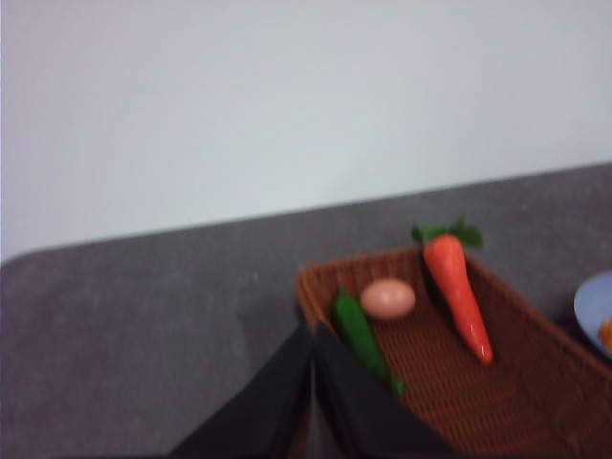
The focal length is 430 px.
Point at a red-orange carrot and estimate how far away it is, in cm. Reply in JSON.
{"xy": [457, 293], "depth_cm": 44.4}
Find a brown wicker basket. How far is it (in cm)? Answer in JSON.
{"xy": [516, 382], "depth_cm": 38.2}
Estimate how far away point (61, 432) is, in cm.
38.9
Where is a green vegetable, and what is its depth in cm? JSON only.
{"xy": [360, 336], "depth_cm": 41.0}
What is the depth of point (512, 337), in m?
0.40
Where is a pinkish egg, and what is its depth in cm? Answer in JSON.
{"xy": [387, 298], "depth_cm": 45.6}
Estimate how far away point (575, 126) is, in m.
0.88
